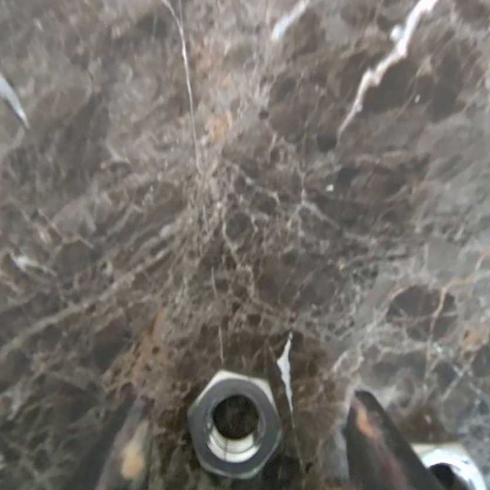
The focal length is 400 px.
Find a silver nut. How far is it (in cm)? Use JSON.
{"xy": [231, 416], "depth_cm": 10.7}
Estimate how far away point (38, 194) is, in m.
0.118
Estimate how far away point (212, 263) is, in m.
0.114
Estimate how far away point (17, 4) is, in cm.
12.9
